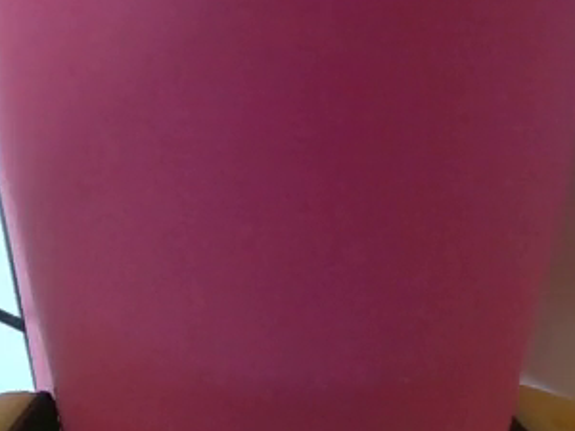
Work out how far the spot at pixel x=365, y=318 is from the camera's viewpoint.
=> Looking through the camera, the spot at pixel x=365, y=318 is about 2.5 in away.
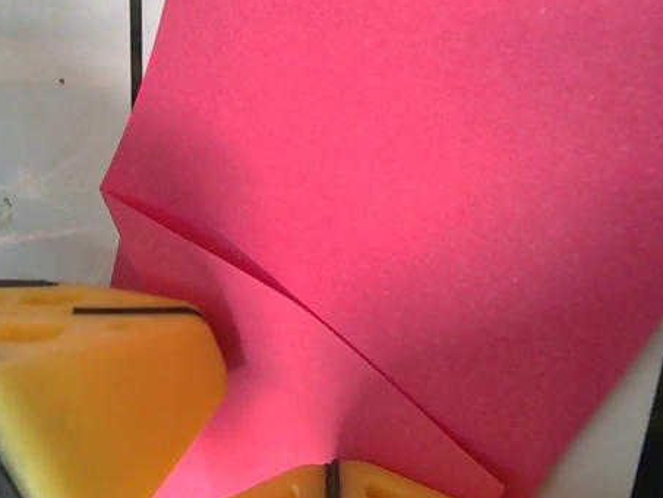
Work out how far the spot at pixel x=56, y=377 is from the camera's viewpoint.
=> Looking through the camera, the spot at pixel x=56, y=377 is about 3.0 in away.
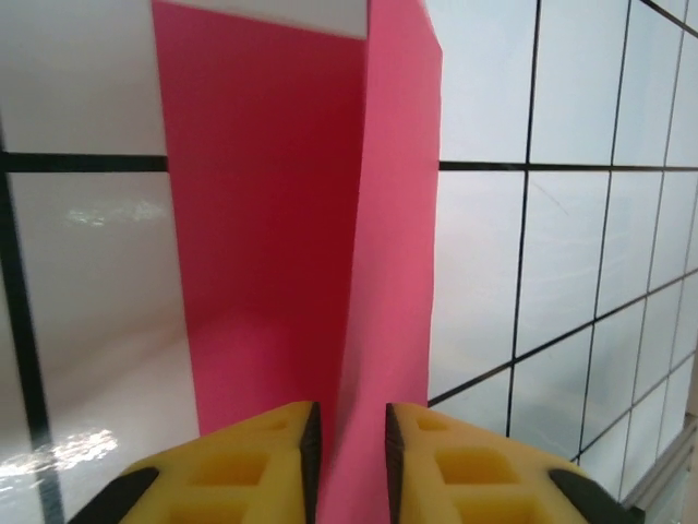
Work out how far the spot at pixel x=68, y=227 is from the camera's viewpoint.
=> Looking through the camera, the spot at pixel x=68, y=227 is about 3.7 in away.
